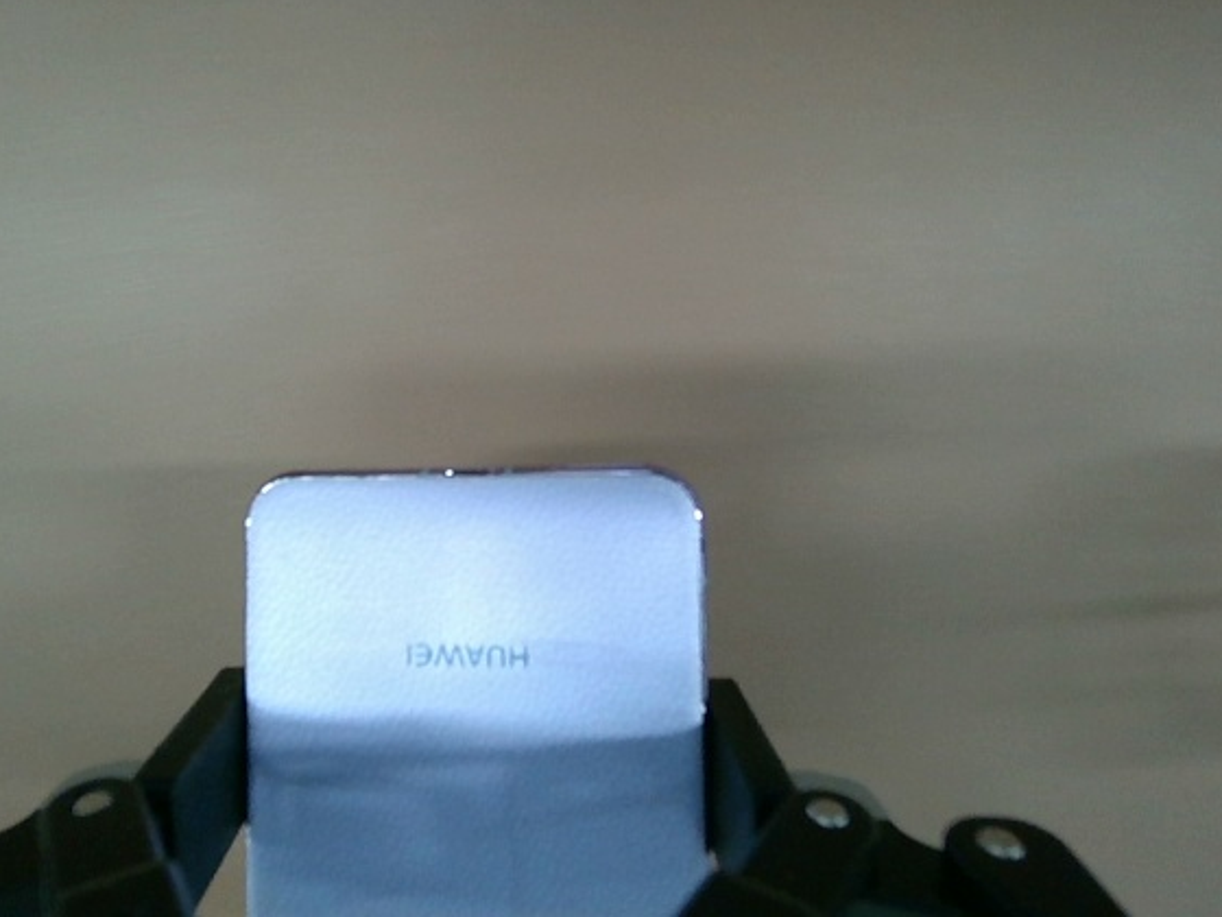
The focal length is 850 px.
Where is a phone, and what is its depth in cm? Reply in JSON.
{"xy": [478, 642], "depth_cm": 13.8}
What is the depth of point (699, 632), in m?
0.139
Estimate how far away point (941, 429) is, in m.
0.258
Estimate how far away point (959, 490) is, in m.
0.260
